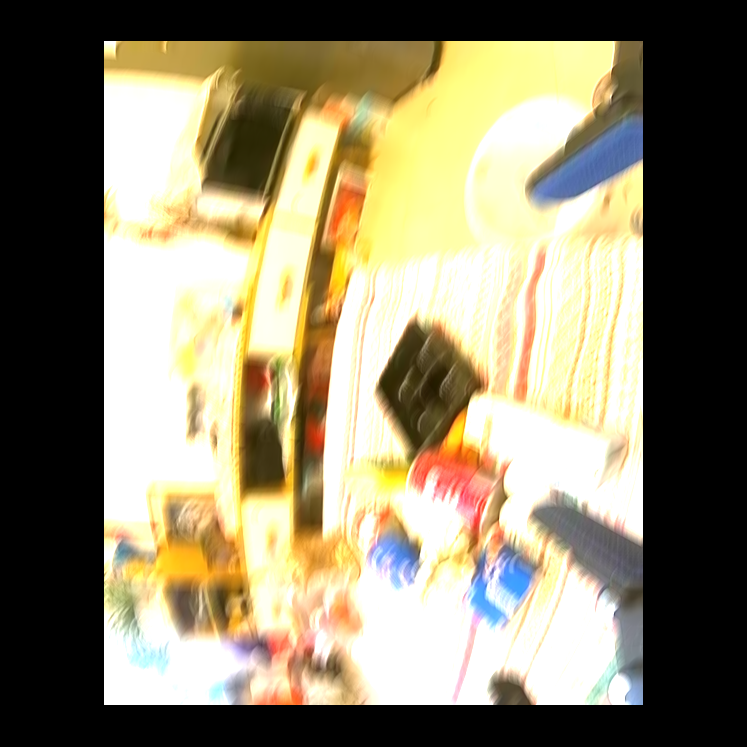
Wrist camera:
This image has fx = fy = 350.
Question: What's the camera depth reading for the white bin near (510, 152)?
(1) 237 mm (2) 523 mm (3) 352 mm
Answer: 3

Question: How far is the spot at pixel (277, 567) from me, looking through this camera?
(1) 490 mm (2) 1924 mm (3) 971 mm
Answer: 1

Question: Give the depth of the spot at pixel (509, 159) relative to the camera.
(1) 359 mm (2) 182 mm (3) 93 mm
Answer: 1

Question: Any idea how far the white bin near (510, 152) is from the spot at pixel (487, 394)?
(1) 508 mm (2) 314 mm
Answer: 2

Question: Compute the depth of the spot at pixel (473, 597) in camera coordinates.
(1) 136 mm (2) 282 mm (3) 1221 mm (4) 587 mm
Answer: 2

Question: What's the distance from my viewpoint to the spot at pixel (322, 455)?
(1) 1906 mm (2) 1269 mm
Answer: 2

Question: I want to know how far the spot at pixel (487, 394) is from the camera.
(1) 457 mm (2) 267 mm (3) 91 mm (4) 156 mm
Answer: 2

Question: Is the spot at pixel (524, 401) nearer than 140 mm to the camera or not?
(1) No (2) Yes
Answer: 1

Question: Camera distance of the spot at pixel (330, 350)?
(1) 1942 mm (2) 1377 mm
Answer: 2

